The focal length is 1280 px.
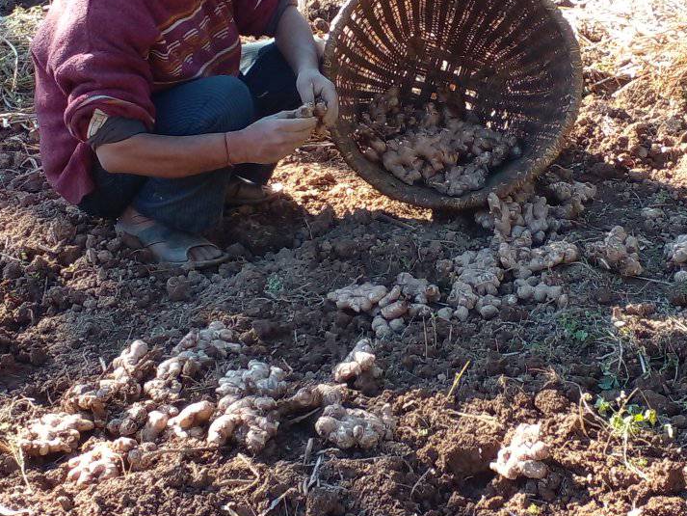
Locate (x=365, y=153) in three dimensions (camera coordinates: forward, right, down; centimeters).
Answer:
(382, 7, -31)

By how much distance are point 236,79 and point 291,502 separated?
1339 mm

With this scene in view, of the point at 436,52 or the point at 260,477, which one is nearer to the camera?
the point at 260,477

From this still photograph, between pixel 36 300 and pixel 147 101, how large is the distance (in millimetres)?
630

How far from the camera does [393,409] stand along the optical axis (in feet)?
10.0

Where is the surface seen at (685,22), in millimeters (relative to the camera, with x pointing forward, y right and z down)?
(4492, 1235, -849)

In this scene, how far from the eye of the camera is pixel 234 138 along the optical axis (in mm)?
3428

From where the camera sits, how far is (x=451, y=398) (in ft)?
10.1

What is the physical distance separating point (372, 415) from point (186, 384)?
0.48 m

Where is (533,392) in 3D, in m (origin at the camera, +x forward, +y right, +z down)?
(3.09, 0.46, 0.33)

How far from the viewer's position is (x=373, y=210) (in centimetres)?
389

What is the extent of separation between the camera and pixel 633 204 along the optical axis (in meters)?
3.86

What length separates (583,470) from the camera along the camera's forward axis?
2862 mm

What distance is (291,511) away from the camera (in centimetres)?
278

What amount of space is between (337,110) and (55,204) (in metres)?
0.96

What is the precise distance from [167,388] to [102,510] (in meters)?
0.39

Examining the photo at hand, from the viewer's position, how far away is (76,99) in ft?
10.9

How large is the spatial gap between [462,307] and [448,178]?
58 cm

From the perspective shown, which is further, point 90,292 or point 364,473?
point 90,292

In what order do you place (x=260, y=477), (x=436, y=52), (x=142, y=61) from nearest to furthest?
(x=260, y=477)
(x=142, y=61)
(x=436, y=52)

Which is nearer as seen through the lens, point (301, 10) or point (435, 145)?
point (435, 145)

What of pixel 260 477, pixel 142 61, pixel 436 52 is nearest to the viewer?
pixel 260 477

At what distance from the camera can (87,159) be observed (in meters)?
3.59
